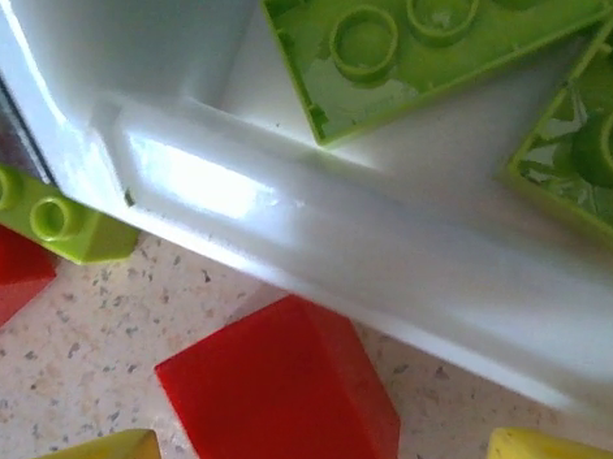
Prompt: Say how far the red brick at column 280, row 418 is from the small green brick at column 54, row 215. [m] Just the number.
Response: 0.065

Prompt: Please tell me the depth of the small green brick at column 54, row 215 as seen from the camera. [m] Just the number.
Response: 0.110

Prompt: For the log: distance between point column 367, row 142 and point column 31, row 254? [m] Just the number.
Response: 0.084

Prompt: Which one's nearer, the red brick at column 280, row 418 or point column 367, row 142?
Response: red brick at column 280, row 418

